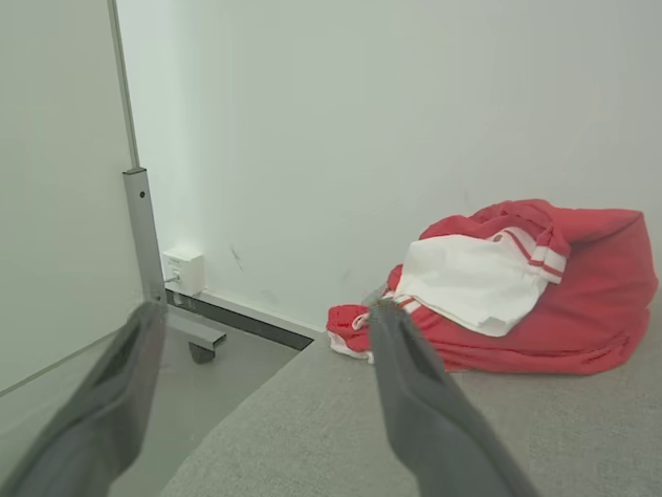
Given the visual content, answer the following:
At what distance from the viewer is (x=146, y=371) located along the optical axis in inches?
3.43

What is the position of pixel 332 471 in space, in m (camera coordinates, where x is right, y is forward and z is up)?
(0.002, 0.306, -0.138)

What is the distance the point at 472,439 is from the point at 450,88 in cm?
72.8

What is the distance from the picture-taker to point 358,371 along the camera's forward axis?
15.71 inches

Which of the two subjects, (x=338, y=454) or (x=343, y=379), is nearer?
(x=338, y=454)

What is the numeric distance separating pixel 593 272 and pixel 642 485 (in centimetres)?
14.2

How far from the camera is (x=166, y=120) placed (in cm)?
97.6

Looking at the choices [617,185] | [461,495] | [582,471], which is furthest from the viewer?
[617,185]

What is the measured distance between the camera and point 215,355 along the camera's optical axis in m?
0.982

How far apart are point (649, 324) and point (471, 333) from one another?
0.175 metres

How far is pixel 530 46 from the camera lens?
0.690m

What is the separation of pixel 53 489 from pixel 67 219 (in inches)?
33.22

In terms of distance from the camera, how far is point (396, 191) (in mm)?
822

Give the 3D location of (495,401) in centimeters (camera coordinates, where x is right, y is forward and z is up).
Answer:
(11.2, 35.4, -10.4)

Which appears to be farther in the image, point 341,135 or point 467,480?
point 341,135

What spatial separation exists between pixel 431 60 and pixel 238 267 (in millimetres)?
516

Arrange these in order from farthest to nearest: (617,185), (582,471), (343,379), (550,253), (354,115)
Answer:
(354,115)
(617,185)
(343,379)
(550,253)
(582,471)

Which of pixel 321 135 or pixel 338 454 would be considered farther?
pixel 321 135

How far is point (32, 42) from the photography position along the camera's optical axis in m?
0.708

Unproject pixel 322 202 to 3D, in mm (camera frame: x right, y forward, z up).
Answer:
(-17, 889, 77)

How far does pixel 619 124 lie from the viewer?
0.666 meters

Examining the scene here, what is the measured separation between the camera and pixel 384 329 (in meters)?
0.101

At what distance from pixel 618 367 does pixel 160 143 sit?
848 mm
